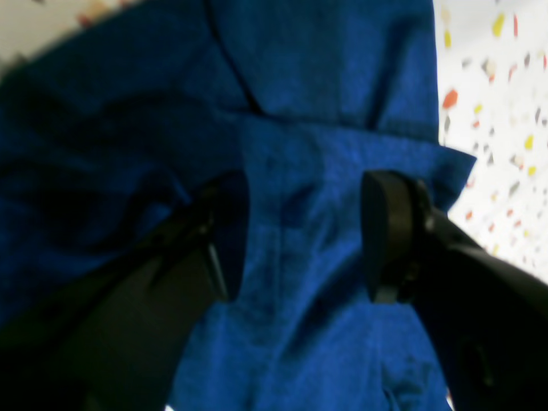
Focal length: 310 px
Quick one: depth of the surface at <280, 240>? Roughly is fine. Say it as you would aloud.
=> Fifteen centimetres.
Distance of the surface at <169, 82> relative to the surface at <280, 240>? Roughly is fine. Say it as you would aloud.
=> Eight centimetres.
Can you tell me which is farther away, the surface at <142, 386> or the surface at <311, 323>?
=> The surface at <311, 323>.
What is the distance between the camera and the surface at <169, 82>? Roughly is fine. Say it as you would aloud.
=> Eleven centimetres.
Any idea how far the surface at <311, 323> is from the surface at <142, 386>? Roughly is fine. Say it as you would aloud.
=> Eleven centimetres.
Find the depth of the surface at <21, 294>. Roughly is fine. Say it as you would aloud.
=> Eleven centimetres.
